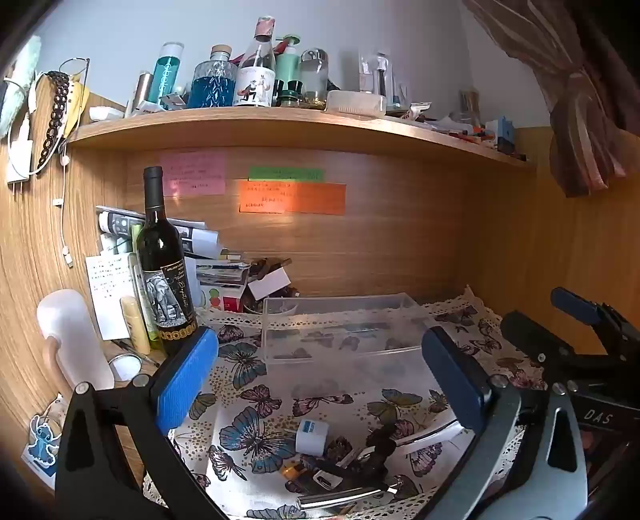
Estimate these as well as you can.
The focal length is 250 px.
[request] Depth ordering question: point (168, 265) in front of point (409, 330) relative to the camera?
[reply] yes
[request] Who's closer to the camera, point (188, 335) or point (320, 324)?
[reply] point (188, 335)
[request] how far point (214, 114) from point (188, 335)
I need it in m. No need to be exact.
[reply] 0.30
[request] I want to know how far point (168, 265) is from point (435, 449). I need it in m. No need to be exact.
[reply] 0.40
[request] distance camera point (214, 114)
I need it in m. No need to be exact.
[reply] 0.21
